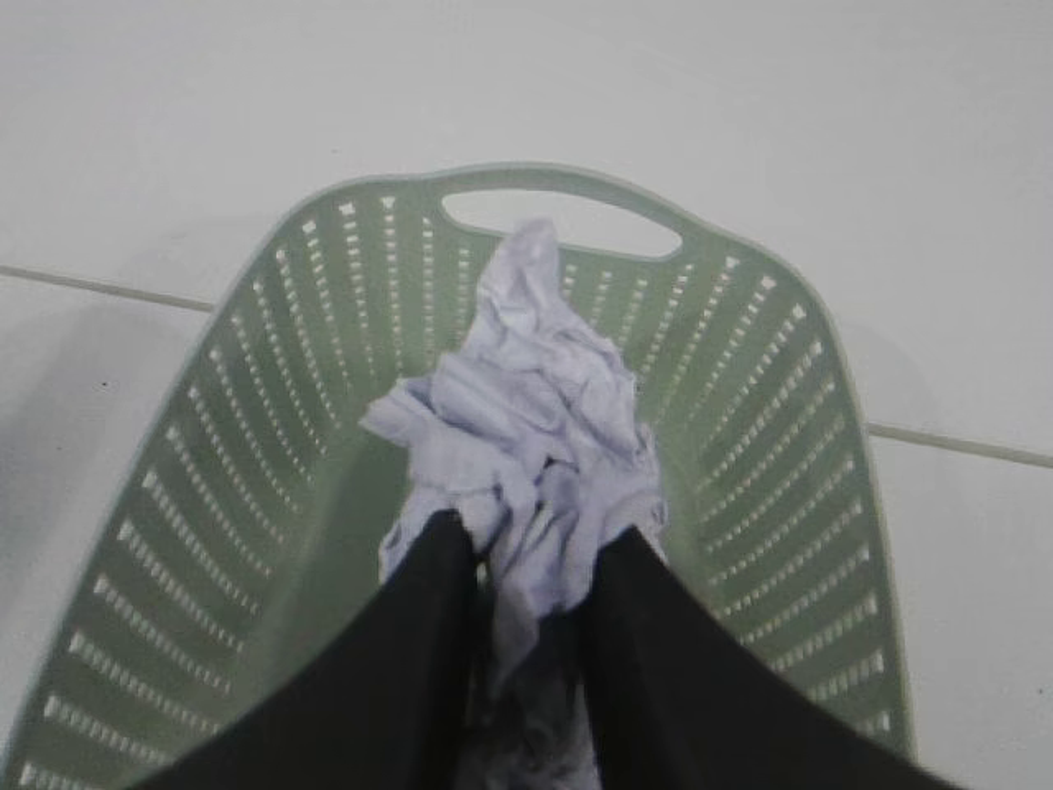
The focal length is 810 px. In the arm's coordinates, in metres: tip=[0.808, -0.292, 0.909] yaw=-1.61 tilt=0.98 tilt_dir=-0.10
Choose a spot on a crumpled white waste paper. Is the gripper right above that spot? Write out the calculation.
Crumpled white waste paper: pixel (527, 428)
Spot straight below the gripper: (522, 533)
Gap right in the picture ≈ 0.000 m
Gap up in the picture ≈ 0.010 m
Picture right, in the arm's axes = (cos(yaw), sin(yaw)) = (cos(-1.61), sin(-1.61)) = (-0.039, -0.999)
Picture up, in the arm's axes = (-sin(yaw), cos(yaw)) = (0.999, -0.039)
Move = gap right × picture right + gap up × picture up = 0.000 × (-0.039, -0.999) + 0.010 × (0.999, -0.039) = (0.010, 0.000) m
New position = tip + move = (0.808, -0.292) + (0.010, 0.000) = (0.818, -0.292) m
Length of the move = √(0.010² + 0.000²) = 0.010 m
Lined up (within 0.02 m)? 0.010 < 0.02, so yes
